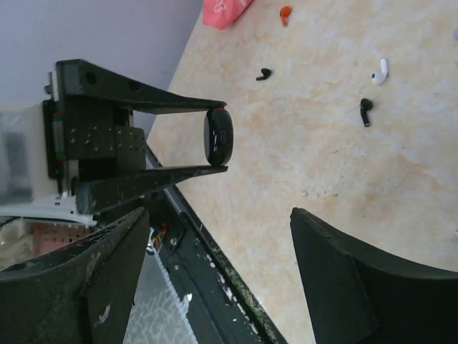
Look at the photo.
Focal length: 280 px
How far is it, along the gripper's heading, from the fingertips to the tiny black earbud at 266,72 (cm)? 33.8 cm from the fingertips.
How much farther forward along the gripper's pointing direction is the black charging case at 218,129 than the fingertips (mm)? That'd be 85 mm.
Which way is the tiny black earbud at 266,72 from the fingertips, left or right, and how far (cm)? Just about 6.6 cm right.
